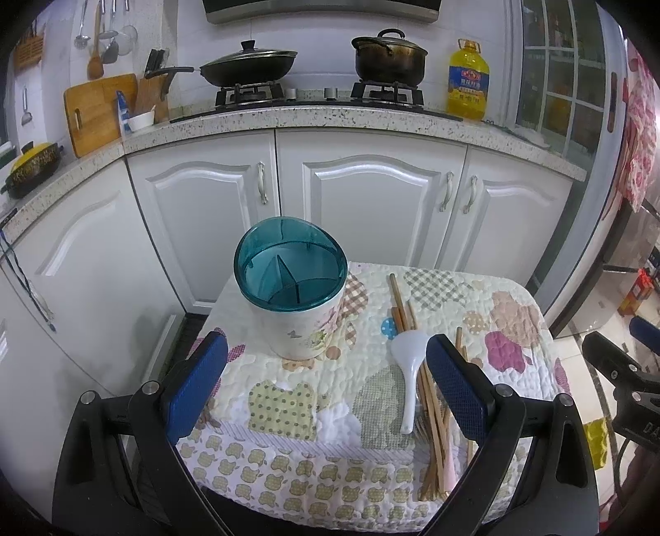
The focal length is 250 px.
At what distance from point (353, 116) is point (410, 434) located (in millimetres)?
531

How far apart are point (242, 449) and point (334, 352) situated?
16.9 cm

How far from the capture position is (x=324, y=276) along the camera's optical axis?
291 mm

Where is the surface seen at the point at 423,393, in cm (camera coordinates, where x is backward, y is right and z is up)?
(-26.5, 11.7, -14.8)

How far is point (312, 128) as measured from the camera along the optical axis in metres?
0.475

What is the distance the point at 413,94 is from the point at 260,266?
743mm

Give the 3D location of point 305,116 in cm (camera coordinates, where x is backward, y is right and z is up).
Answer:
(-44.0, -4.3, 30.4)

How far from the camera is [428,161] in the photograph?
1.670 ft

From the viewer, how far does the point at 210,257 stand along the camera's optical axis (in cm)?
72.0

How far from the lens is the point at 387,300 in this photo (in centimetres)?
38.9

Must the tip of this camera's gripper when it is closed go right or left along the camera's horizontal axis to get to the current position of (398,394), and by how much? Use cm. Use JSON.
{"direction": "right", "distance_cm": 8.6}

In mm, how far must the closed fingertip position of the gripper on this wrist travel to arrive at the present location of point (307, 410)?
178

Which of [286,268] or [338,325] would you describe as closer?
[286,268]

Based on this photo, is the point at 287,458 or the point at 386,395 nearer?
the point at 287,458

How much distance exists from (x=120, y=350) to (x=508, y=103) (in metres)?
1.720

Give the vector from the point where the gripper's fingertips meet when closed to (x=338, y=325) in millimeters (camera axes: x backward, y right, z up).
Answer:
(-223, 16, -43)

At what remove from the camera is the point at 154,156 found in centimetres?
49.7

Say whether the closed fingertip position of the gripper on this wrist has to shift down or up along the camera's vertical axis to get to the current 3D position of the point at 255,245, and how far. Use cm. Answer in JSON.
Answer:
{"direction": "up", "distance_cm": 6.4}

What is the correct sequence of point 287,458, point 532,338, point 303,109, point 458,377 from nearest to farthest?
1. point 458,377
2. point 287,458
3. point 532,338
4. point 303,109

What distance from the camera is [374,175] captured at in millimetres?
543

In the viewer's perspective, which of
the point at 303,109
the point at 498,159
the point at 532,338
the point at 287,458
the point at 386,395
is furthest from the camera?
the point at 498,159

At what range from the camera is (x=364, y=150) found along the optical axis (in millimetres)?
506

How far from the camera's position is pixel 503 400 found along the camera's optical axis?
61 millimetres

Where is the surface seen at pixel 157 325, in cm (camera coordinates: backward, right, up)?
(-71.9, -57.7, -19.1)

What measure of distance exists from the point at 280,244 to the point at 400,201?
38.1 centimetres

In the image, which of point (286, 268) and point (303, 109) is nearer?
point (286, 268)

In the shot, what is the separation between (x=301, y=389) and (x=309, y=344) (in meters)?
0.058
